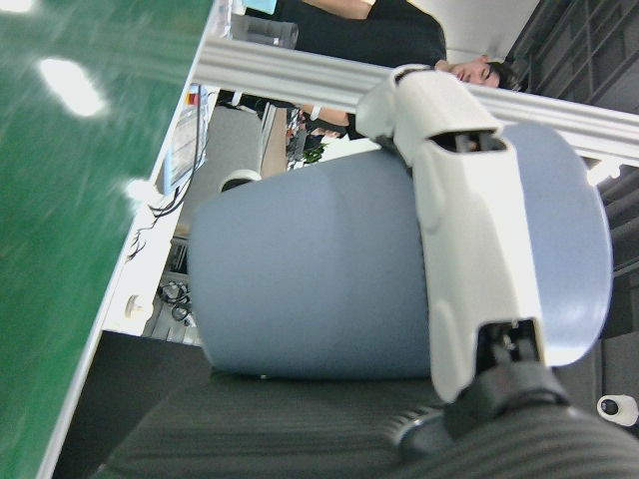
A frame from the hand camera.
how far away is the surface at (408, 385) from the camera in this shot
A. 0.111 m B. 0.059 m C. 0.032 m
A.
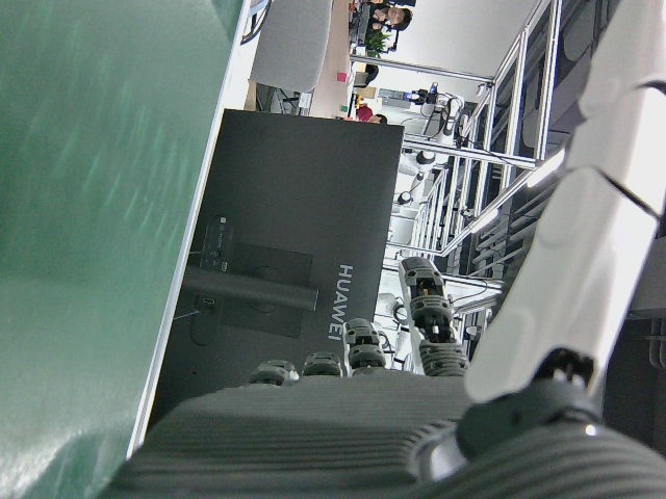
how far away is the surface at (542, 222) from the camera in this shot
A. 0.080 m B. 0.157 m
A.
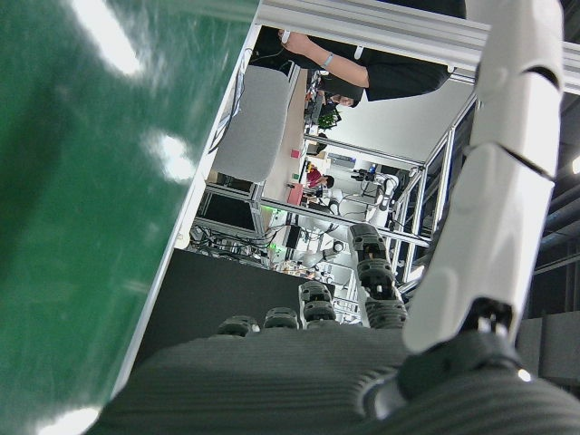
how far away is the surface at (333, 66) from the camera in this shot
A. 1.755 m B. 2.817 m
A.
